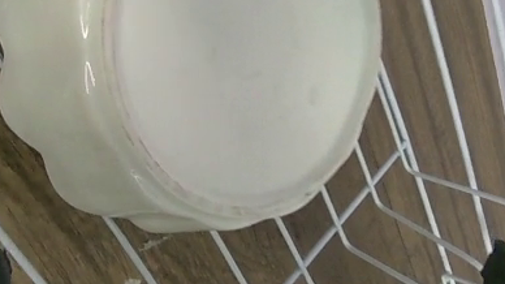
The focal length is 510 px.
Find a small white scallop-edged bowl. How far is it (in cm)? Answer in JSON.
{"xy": [184, 7], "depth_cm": 14.1}
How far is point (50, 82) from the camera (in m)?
0.132
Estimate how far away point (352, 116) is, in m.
0.187
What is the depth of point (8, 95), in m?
0.147
